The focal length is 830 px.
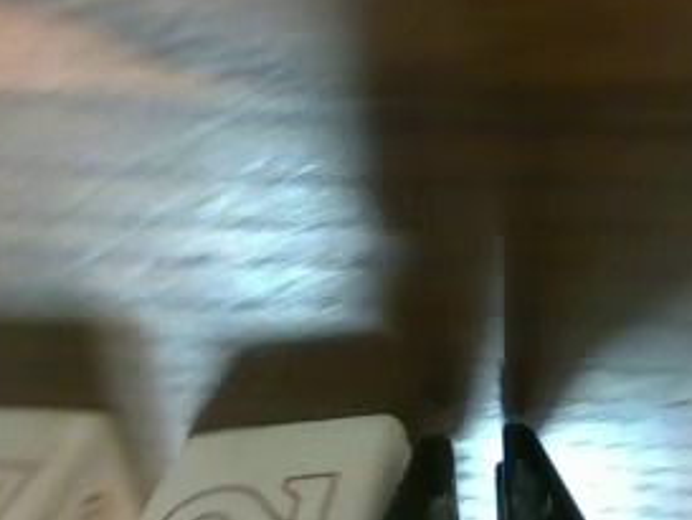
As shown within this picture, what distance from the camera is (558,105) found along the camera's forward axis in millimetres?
81

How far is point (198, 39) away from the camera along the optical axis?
8.7 centimetres

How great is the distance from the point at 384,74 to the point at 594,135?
23mm

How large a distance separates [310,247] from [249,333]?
0.015m

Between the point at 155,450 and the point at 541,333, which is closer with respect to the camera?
the point at 541,333

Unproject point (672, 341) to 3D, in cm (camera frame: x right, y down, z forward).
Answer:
(3.7, 0.9, 9.1)

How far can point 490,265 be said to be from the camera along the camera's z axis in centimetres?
9.1

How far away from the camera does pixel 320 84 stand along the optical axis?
0.282 ft

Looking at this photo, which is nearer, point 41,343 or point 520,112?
point 520,112

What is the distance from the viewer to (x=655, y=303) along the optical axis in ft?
0.292

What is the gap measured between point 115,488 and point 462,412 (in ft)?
0.152

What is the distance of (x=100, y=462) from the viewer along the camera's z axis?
11.1 cm

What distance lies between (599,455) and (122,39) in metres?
0.073

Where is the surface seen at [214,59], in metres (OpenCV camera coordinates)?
(-0.013, -0.021, 0.087)

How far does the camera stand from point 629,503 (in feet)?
0.336

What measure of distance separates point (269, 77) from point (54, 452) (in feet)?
0.181

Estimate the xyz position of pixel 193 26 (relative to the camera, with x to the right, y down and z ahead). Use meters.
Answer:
(-0.015, -0.024, 0.086)

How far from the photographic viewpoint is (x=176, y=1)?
85 mm

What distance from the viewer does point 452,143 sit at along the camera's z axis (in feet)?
0.281

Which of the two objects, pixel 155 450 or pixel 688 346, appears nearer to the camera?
pixel 688 346
